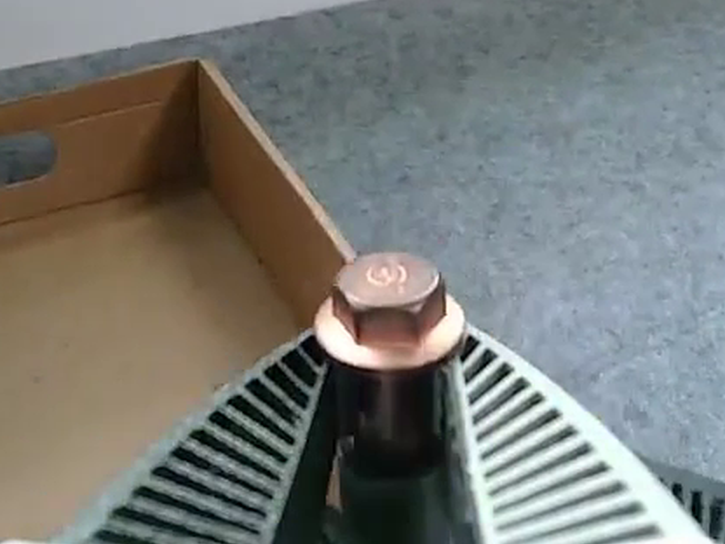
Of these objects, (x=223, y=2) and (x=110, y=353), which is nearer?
(x=110, y=353)

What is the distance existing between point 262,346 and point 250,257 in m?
0.048

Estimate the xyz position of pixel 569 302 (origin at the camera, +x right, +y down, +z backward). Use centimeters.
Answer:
(9.6, 1.4, -36.3)

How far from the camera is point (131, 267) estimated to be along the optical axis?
0.347m

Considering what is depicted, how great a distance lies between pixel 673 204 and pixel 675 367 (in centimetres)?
11.5

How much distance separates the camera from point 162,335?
32.6cm

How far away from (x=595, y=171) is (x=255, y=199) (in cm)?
20.3

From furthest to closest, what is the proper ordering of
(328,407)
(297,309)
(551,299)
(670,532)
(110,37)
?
1. (110,37)
2. (551,299)
3. (297,309)
4. (328,407)
5. (670,532)

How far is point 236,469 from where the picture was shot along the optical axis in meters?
0.095

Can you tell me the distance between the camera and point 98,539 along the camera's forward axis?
8.4cm

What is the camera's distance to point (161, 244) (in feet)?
1.175

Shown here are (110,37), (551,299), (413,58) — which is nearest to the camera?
(551,299)

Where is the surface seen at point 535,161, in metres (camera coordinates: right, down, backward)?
(0.097, -0.062, -0.434)

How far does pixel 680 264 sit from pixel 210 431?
341mm

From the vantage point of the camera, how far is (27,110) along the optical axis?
32.0 cm

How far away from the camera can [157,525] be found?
0.287ft

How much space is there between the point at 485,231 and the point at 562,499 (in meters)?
0.308

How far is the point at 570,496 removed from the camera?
0.286 ft

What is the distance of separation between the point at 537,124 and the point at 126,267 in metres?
0.249

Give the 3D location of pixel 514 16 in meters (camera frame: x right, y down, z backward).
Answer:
(0.109, -0.183, -0.548)

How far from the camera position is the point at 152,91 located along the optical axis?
34.2 cm

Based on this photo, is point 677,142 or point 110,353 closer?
point 110,353
